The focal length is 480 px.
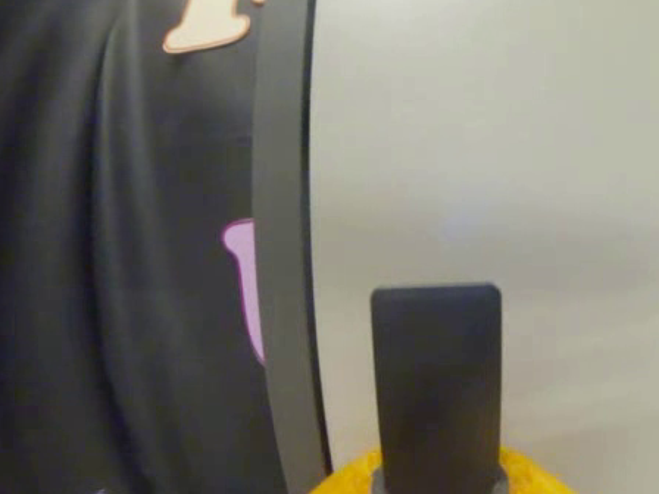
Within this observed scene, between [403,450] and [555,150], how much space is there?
10.3cm

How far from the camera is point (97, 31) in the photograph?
0.722 meters

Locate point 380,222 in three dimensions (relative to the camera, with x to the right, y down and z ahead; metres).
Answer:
(0.014, -0.008, 0.134)

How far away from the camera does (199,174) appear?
663 millimetres

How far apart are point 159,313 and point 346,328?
61.3 cm

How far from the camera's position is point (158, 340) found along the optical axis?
0.687 metres

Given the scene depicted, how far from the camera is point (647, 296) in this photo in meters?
0.123

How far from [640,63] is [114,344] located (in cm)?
79.0

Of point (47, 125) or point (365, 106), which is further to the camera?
point (47, 125)

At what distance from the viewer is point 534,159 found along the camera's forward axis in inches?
4.98

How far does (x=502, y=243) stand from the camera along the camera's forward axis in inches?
5.09

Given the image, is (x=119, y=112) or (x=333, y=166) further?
(x=119, y=112)

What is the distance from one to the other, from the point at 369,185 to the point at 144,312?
645 millimetres

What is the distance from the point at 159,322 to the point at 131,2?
0.649 meters

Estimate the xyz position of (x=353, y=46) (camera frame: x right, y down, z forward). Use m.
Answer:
(0.004, -0.068, 0.133)

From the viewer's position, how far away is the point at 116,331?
2.338ft

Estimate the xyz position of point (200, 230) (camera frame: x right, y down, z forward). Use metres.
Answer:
(-0.182, -0.027, 0.662)

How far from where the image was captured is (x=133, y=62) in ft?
2.334

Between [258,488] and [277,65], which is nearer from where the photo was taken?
[277,65]

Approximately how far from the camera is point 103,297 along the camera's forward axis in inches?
28.35

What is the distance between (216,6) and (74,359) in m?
0.662
